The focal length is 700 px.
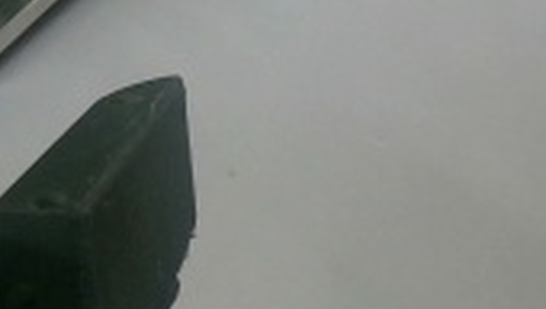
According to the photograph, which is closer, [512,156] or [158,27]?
[512,156]

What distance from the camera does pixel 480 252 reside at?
0.605 feet

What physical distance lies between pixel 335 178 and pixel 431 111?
0.04 metres

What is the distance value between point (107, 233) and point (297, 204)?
0.13 metres

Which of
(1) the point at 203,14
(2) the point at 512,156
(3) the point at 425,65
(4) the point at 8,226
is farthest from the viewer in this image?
(1) the point at 203,14

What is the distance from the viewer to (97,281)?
0.245ft

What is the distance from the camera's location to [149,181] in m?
0.09

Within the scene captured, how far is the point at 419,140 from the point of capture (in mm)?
206

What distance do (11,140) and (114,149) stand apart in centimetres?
16.8

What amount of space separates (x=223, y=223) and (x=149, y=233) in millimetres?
119

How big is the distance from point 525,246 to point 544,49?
68mm

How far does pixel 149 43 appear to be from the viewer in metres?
0.25

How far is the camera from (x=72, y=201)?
73 millimetres

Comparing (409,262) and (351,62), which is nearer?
(409,262)

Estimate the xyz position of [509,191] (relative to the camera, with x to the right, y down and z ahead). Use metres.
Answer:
(0.067, 0.011, 0.191)

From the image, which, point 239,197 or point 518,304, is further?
point 239,197

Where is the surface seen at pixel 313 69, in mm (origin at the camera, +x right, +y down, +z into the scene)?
(14, -28, 228)

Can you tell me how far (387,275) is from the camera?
0.615 ft

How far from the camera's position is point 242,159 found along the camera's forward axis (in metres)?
0.22

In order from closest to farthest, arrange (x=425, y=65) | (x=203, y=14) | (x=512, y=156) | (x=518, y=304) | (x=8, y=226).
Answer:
(x=8, y=226), (x=518, y=304), (x=512, y=156), (x=425, y=65), (x=203, y=14)

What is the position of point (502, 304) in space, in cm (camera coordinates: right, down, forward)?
(6.0, 3.9, 17.6)

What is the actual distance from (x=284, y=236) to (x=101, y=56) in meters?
0.10

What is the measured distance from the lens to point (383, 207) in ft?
0.65
